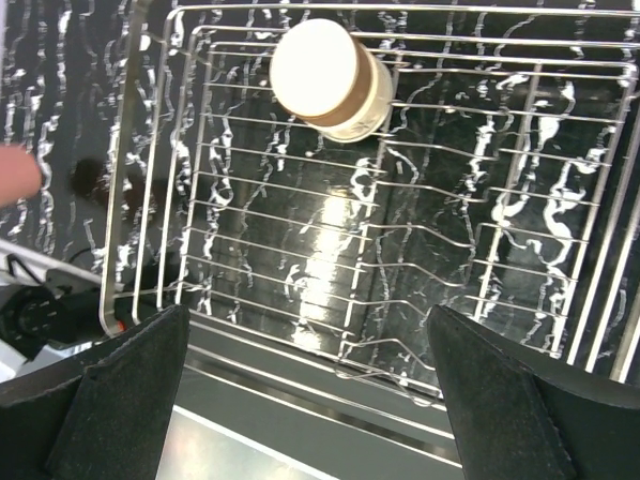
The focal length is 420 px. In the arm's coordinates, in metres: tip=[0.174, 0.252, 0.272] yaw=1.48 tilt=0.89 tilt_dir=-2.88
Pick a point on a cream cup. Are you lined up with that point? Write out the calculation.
Cream cup: pixel (328, 80)
Spot straight below the gripper: (421, 267)
Offset right in the image ≈ -0.044 m
Offset up in the image ≈ 0.136 m
Image right, in the arm's axes = (cos(yaw), sin(yaw)) = (cos(1.48), sin(1.48)) = (0.091, 0.996)
Image up, in the arm's axes = (-sin(yaw), cos(yaw)) = (-0.996, 0.091)
Move = offset right * image right + offset up * image up = -0.044 * (0.091, 0.996) + 0.136 * (-0.996, 0.091) = (-0.139, -0.031) m
New position = tip + move = (0.174, 0.252) + (-0.139, -0.031) = (0.035, 0.221) m
Distance to move = sqrt((-0.139)^2 + (-0.031)^2) = 0.142 m
Lined up (within 0.02 m)? 0.142 >= 0.02, so no
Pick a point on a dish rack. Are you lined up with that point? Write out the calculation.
Dish rack: pixel (316, 245)
Spot straight below the gripper: (421, 267)
Offset right in the image ≈ -0.103 m
Offset up in the image ≈ 0.021 m
Image right, in the arm's axes = (cos(yaw), sin(yaw)) = (cos(1.48), sin(1.48)) = (0.091, 0.996)
Image up, in the arm's axes = (-sin(yaw), cos(yaw)) = (-0.996, 0.091)
Move = offset right * image right + offset up * image up = -0.103 * (0.091, 0.996) + 0.021 * (-0.996, 0.091) = (-0.030, -0.101) m
New position = tip + move = (0.174, 0.252) + (-0.030, -0.101) = (0.144, 0.151) m
Distance to move = sqrt((-0.030)^2 + (-0.101)^2) = 0.105 m
Lined up (within 0.02 m)? 0.105 >= 0.02, so no
